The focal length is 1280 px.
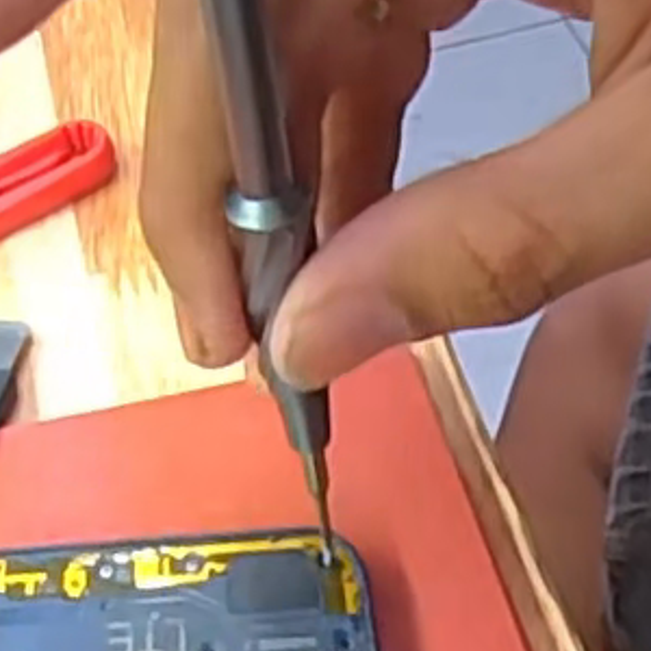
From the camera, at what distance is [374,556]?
23.7 cm

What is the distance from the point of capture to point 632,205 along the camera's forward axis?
16.1 cm

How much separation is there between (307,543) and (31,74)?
168 millimetres

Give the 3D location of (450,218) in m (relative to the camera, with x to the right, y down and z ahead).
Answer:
(0.015, -0.013, 0.162)

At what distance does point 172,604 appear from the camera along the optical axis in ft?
0.739

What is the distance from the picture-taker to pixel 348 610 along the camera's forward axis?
0.225 m

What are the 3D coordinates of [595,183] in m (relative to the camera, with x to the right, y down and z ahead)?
(0.033, -0.017, 0.160)

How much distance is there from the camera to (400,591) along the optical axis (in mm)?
234

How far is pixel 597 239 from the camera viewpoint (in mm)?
162

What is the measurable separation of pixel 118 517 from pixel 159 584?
1.9cm

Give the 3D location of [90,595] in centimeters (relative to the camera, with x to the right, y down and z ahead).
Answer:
(-4.2, 4.8, 22.6)

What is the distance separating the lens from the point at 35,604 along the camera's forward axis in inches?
8.85

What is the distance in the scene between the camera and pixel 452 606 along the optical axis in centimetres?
23.4

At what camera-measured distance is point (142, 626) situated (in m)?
0.222

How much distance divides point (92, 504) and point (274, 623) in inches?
1.78
